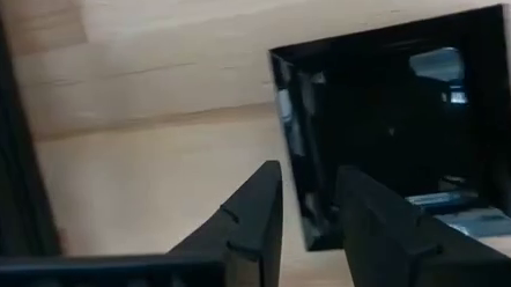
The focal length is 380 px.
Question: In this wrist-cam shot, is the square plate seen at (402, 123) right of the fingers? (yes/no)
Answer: Yes

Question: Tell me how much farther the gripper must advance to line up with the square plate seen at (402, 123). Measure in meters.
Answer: 0.012m

